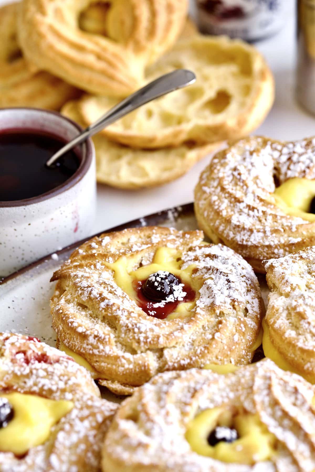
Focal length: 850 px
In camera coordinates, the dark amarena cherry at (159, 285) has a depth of 13.4 inches.
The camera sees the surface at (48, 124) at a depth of 16.7 inches.
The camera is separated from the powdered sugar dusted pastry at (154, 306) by 13.4 inches.
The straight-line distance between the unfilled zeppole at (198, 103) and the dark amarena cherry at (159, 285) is 6.5 inches.
